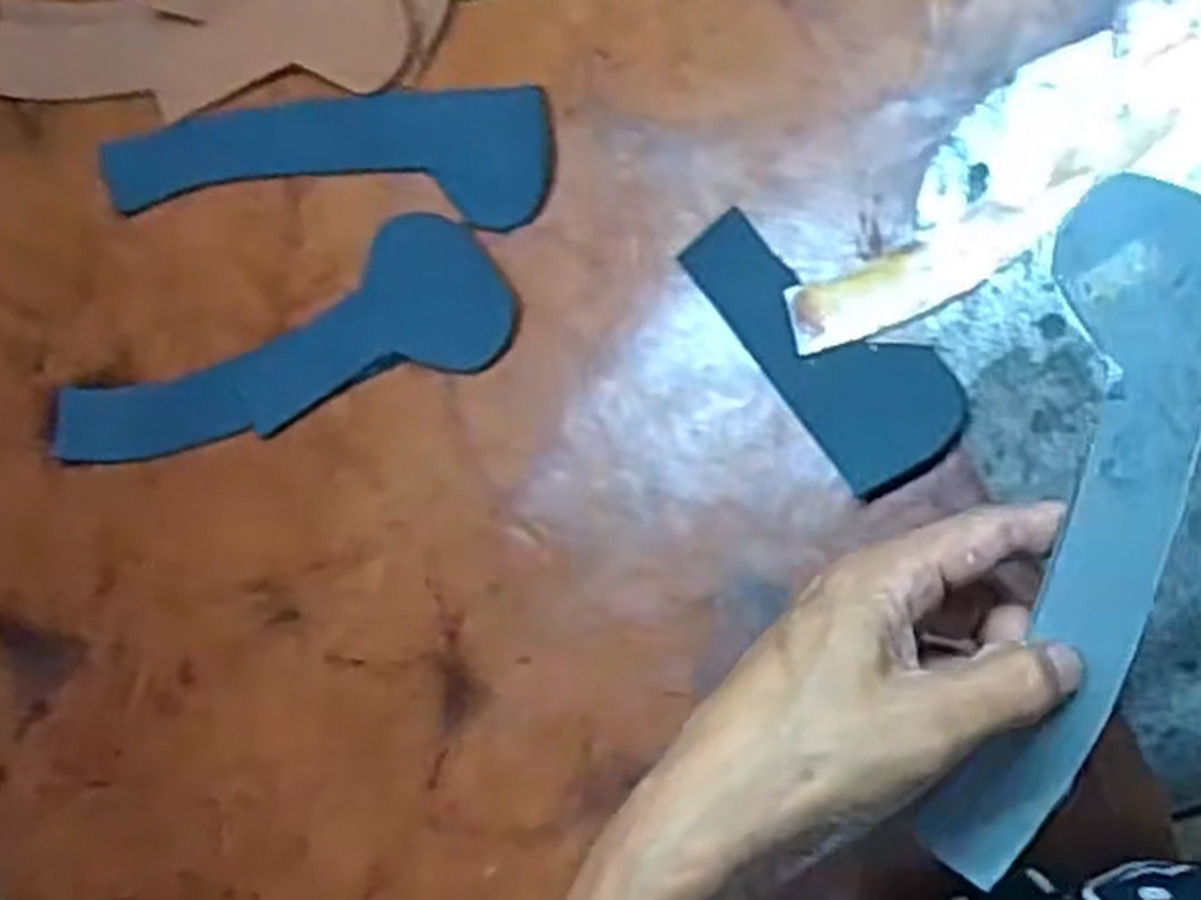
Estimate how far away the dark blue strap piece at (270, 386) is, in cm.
52.6
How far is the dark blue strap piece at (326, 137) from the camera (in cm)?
52.7
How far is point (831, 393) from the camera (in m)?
0.483
